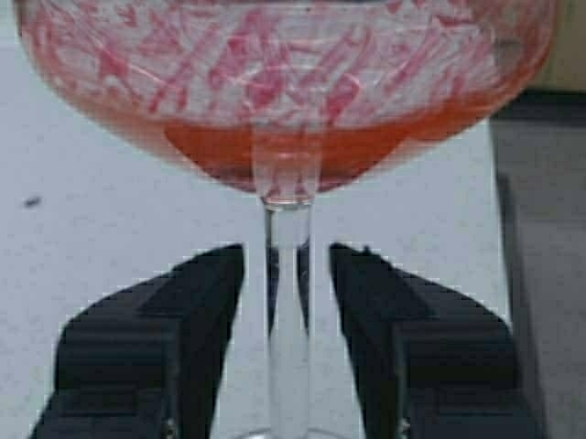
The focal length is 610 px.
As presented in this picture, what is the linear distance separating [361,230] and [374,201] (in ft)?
0.108

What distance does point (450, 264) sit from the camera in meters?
0.277

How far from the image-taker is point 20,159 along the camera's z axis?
39.5cm

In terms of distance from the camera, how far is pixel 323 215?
32.2cm

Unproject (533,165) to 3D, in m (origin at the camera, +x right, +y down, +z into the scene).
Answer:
(0.958, -0.290, 2.459)

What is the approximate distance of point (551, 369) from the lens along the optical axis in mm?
1433

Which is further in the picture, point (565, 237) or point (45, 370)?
point (565, 237)

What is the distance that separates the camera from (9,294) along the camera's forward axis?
0.868 feet

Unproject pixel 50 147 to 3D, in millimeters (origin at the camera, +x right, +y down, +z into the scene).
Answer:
(-167, -61, 413)

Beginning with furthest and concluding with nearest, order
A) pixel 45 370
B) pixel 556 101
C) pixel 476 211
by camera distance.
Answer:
pixel 556 101
pixel 476 211
pixel 45 370

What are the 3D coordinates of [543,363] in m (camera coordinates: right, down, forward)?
(0.590, 0.305, 1.452)

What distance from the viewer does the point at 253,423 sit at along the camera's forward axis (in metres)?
0.199

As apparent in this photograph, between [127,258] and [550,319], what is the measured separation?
1.521 metres

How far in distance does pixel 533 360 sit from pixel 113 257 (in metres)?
1.372

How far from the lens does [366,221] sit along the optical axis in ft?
1.032

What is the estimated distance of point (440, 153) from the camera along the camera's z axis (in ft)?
1.287

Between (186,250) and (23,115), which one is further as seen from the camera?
(23,115)

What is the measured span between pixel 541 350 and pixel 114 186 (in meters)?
1.372

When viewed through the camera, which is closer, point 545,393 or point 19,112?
point 19,112

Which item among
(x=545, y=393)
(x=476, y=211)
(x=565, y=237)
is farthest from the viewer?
(x=565, y=237)

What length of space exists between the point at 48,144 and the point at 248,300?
0.777 ft

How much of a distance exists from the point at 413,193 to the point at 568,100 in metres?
3.175

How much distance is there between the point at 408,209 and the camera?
0.325 m
